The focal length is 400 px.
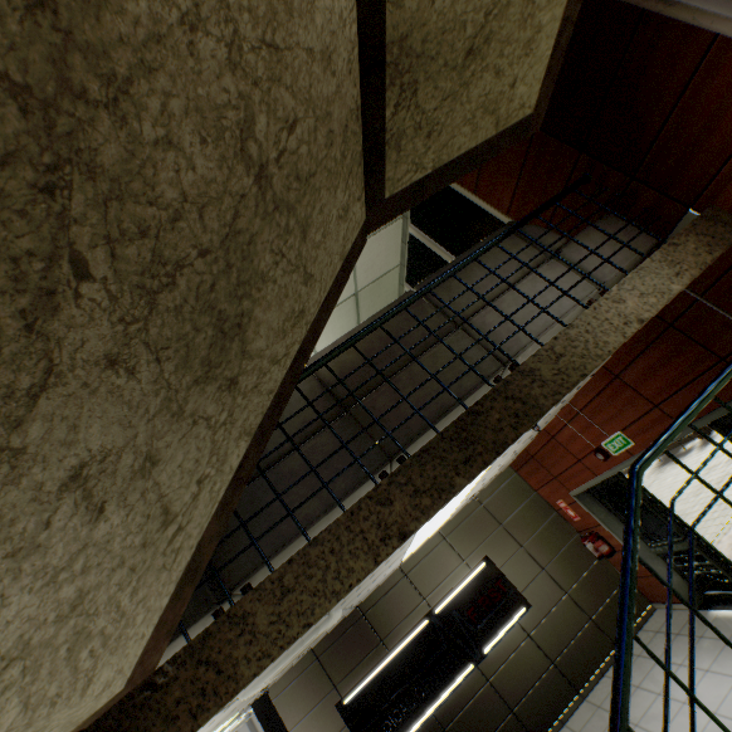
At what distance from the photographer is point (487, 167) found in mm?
4505

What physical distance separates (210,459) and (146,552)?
1.39ft

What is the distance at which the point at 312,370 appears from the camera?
2.77m

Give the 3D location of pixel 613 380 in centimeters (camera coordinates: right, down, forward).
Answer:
(292, 18, 478)

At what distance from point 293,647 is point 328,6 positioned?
169 inches

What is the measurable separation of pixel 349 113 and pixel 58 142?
169 cm

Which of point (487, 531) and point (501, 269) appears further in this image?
point (487, 531)

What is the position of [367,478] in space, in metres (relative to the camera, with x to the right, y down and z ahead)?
(0.01, 0.70, 2.47)

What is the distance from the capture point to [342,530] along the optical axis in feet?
6.54

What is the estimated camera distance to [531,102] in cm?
343

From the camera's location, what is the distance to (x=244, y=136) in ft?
4.62

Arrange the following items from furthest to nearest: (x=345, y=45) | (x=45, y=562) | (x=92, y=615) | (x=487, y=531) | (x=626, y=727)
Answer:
1. (x=487, y=531)
2. (x=345, y=45)
3. (x=626, y=727)
4. (x=92, y=615)
5. (x=45, y=562)

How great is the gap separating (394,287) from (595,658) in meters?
7.15

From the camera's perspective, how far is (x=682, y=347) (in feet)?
12.7

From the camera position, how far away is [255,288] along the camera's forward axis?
1750mm

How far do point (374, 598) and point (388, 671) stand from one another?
108 cm

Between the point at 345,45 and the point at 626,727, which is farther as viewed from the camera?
the point at 345,45

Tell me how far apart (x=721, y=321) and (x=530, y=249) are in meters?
1.76

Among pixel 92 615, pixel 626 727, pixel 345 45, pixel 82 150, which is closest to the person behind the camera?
pixel 82 150

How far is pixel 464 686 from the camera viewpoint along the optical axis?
6.41 m

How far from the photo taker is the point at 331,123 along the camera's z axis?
79.4 inches

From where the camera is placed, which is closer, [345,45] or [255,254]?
[255,254]

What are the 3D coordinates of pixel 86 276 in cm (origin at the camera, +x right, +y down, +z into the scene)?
(-68, -22, 98)
